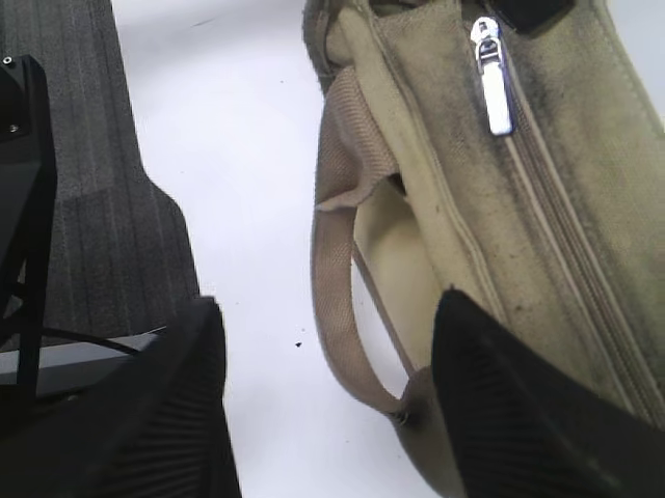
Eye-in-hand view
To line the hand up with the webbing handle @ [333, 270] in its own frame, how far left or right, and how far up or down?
right: 0.005 m / down: 0.075 m
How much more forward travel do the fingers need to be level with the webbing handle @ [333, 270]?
0.168 m
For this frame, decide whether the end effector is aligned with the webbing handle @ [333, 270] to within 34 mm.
no
